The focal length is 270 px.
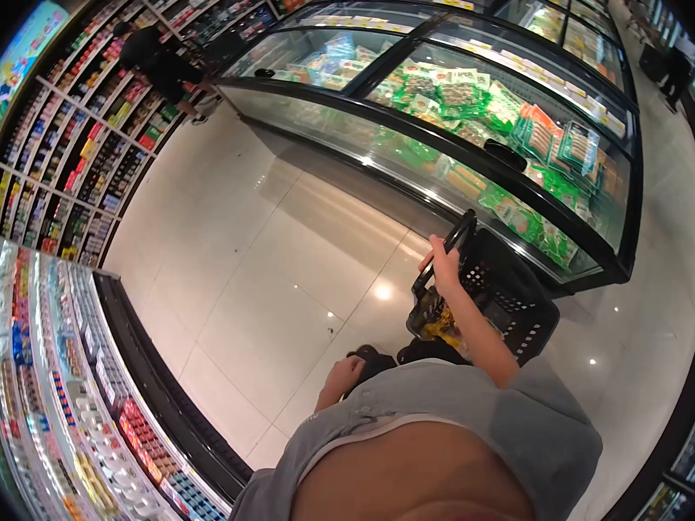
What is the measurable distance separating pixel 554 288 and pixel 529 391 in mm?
744

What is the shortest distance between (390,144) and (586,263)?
0.878 meters

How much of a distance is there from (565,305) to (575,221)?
91.5 cm

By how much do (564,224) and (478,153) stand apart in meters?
0.276

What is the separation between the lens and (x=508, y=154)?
1.686ft

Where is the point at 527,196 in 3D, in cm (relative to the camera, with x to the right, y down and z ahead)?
(42.9, -15.7, 51.8)

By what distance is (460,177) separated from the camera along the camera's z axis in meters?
0.859

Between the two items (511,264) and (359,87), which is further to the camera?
(511,264)

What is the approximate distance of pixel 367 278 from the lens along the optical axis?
53.76 inches

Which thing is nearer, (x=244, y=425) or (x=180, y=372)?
(x=244, y=425)

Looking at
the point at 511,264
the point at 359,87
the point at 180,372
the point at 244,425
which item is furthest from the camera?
the point at 180,372

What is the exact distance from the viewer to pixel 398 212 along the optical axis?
4.576ft

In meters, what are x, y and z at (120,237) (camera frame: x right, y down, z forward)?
(-2.264, -0.255, 1.931)

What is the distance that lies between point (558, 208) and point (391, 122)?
47.6 centimetres

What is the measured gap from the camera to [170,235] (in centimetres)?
168.2

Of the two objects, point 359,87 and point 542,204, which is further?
point 359,87

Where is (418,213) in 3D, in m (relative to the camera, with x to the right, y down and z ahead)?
(0.374, -0.252, 1.367)

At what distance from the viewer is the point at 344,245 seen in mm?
1433

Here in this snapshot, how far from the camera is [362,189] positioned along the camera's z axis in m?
1.414

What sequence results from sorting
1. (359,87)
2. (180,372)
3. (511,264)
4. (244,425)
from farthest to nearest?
(180,372)
(244,425)
(511,264)
(359,87)

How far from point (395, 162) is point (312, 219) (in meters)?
0.678

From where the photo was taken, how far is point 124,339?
1.384 m

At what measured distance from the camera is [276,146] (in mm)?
1528
